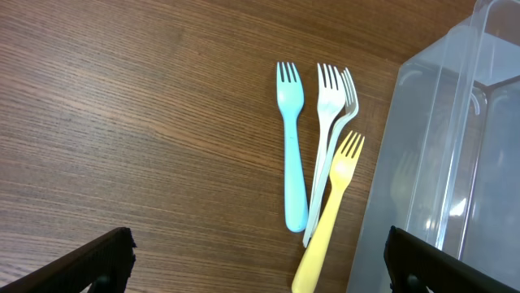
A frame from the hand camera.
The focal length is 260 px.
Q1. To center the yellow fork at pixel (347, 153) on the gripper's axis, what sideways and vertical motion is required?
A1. Right 8.5 centimetres, down 4.7 centimetres

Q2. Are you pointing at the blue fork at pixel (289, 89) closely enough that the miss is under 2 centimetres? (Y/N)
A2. N

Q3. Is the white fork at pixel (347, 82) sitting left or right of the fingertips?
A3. Right

